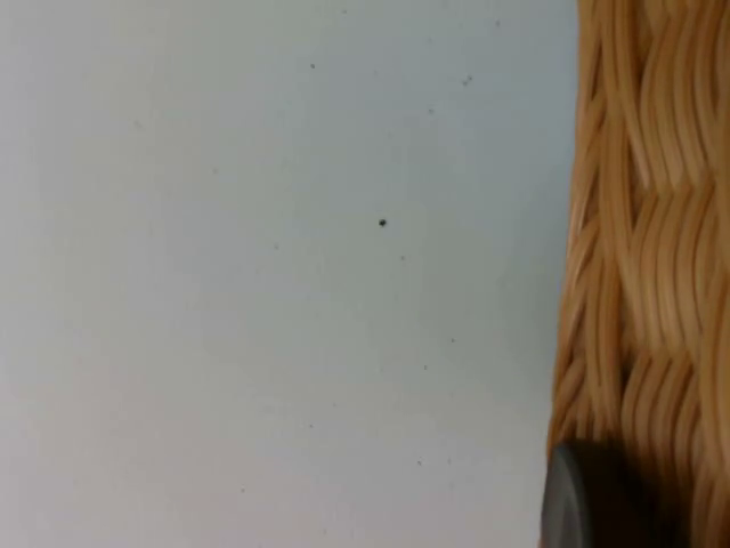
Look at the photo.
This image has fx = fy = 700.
Please estimate how far point [195, 174] lies from point [9, 137]. Measure in inches. Just the number.
=> 2.1
What's the depth to point [33, 303], in inches? Just the number.
=> 8.0
For my depth test, please say which of point [489, 258] and point [9, 137] is the farther object.
=> point [489, 258]
Depth to point [195, 174], please. Measure in inches. Just the number.
=> 8.8
What's the range from the camera to point [191, 396], in inches? Just the number.
=> 8.5
Find the distance between point [521, 355] and the camera. Measure in inches. Just the number.
=> 9.6
How far does the camera sit from point [112, 180], in inches? Just the number.
=> 8.4
